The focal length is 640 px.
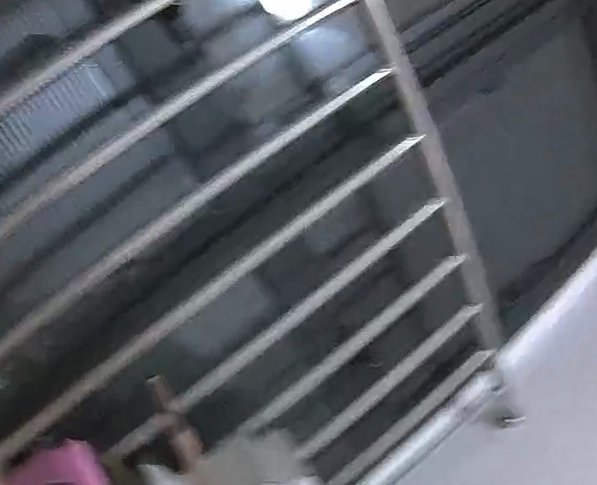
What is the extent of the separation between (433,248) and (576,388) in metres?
0.53

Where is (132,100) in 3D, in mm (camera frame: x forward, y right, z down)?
(843, -223, -201)

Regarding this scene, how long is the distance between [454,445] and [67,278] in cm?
92.4

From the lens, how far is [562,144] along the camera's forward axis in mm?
1453

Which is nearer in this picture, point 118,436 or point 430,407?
point 118,436

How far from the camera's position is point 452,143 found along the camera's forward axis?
1.24 m

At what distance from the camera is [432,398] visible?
1270mm

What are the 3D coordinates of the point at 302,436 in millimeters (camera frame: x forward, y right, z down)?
(1117, 12, 350)

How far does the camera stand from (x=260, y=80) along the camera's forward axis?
0.96 metres

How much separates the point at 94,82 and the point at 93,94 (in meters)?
0.02

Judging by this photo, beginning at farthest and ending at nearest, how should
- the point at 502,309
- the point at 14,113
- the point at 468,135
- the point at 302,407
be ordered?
the point at 502,309 > the point at 468,135 > the point at 302,407 > the point at 14,113

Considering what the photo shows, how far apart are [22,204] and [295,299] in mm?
482

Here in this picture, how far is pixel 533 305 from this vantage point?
147.6 centimetres

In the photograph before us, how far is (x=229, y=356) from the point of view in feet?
3.27

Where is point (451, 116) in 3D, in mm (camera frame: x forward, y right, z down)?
(1217, 305, -253)

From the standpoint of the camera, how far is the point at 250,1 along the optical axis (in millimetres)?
911

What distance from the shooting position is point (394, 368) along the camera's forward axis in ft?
3.94

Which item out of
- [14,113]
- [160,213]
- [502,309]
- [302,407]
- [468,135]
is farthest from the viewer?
[502,309]

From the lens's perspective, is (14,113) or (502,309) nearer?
(14,113)

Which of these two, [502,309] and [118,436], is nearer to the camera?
[118,436]

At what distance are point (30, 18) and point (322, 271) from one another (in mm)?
614

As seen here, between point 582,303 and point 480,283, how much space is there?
1.687 feet

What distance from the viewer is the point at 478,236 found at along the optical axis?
4.425 ft
